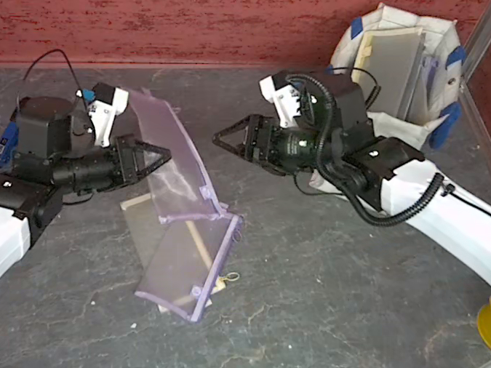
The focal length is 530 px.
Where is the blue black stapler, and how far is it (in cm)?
(7, 146), 104.6 cm
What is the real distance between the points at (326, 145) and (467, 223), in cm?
18.4
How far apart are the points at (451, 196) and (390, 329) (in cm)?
41.7
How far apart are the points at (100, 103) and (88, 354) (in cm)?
41.3
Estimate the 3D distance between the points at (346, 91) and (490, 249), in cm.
23.0
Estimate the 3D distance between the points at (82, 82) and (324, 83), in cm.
71.0
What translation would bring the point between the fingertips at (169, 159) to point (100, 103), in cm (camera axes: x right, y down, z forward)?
-9.3, -8.0, -4.9
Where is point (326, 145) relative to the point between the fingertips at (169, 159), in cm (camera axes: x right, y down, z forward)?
20.1, -2.6, -11.3
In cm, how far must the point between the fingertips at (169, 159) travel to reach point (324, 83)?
25.9
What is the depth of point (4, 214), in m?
0.561
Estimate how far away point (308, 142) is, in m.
0.718
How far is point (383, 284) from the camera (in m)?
0.909
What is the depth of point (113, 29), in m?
1.179
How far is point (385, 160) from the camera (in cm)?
61.4
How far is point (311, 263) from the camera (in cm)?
93.5
